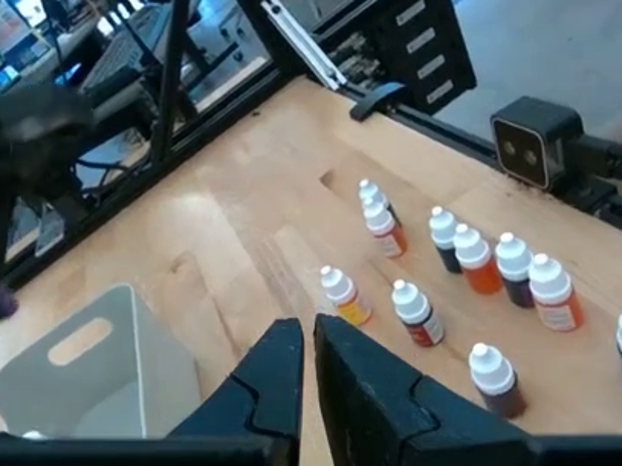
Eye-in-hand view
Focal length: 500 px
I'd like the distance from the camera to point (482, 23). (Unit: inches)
88.8 in
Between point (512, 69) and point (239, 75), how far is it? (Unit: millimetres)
1465 mm
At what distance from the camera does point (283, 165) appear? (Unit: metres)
0.523 m
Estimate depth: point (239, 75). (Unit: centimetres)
76.4 cm
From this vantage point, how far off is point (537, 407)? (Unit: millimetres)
244 mm
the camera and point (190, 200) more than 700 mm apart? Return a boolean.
False
